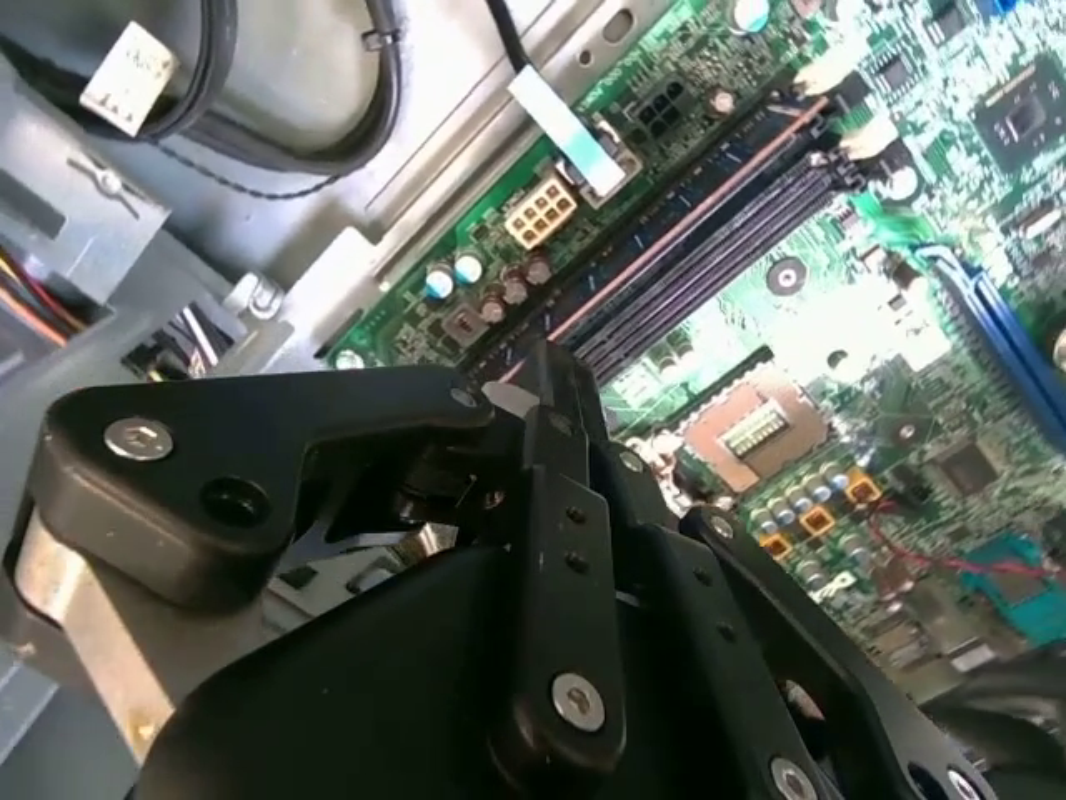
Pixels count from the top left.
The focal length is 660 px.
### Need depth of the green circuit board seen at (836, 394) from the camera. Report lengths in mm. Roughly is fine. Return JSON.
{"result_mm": 217}

